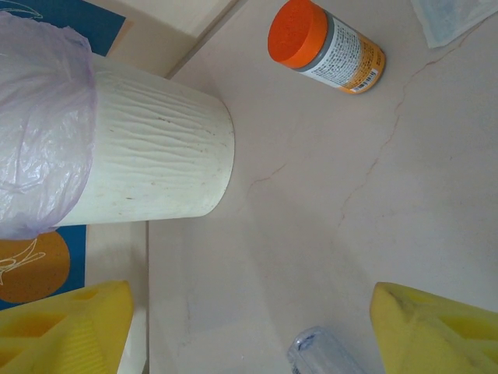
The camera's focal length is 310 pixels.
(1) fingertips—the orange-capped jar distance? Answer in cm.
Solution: 20.7 cm
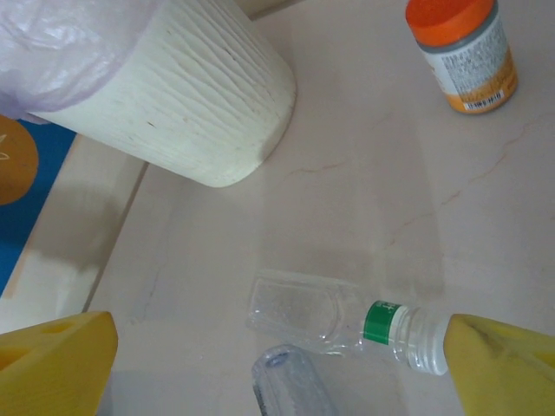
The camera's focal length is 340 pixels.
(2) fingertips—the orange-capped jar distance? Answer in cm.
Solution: 22.6 cm
